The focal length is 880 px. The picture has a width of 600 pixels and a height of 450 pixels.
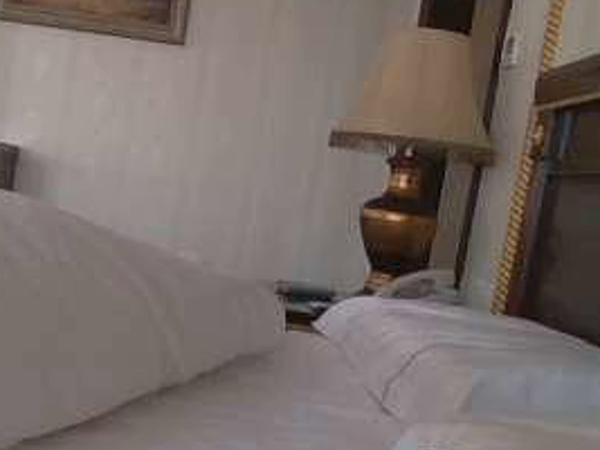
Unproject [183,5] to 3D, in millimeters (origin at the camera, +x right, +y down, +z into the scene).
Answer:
(-482, -892, 3594)

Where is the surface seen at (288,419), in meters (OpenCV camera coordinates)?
(-0.016, 0.239, 1.078)

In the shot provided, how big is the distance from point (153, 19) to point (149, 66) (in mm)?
191

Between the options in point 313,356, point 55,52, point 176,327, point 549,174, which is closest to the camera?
point 176,327

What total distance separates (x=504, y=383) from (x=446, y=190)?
173.2 cm

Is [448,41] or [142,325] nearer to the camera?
[142,325]

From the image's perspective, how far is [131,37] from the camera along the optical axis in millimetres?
3581

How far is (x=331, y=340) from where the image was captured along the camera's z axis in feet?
5.495

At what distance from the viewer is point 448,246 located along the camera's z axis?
8.763ft

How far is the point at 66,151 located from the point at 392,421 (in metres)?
2.707

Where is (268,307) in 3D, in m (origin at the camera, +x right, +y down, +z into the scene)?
(-0.048, 0.118, 1.266)

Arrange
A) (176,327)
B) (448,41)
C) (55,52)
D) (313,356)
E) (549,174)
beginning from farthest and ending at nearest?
1. (55,52)
2. (448,41)
3. (549,174)
4. (313,356)
5. (176,327)

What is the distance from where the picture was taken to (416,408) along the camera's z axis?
1125mm

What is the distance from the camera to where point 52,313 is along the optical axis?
75.4 cm

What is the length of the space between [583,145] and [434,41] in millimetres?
687

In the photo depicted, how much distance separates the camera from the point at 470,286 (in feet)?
8.006

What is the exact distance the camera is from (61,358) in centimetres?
76.1

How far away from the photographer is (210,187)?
364.8 centimetres

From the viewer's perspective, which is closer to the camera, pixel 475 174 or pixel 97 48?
pixel 475 174

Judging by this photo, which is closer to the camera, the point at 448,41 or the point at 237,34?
the point at 448,41

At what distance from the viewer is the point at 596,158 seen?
1.701 meters

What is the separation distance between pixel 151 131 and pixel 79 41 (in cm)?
47.2

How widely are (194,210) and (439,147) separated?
1583mm
